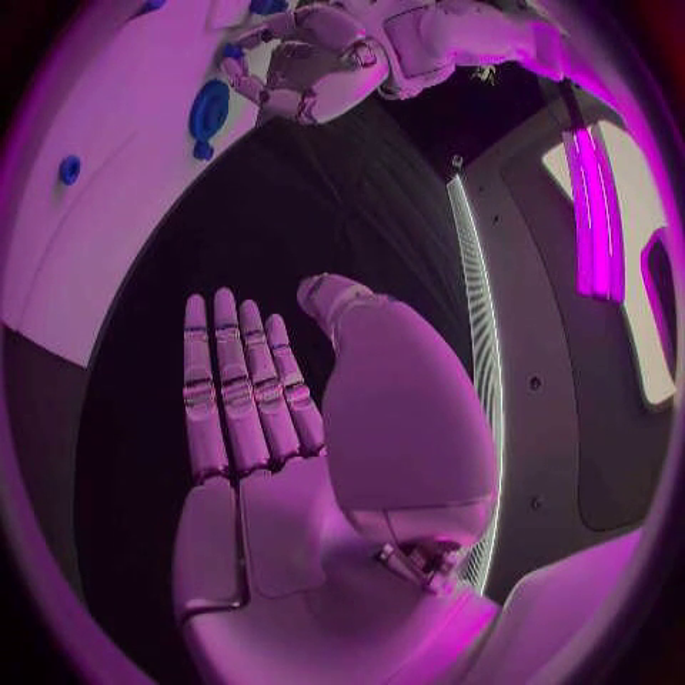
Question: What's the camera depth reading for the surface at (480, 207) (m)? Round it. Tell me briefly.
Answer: 1.6 m or so.

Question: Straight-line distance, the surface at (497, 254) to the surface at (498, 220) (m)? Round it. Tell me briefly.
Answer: Roughly 0.3 m in a straight line.

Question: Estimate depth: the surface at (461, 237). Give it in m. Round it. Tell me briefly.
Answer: Close to 1.7 m.

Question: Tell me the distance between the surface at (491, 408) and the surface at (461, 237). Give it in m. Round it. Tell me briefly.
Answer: I'd say 1.5 m.

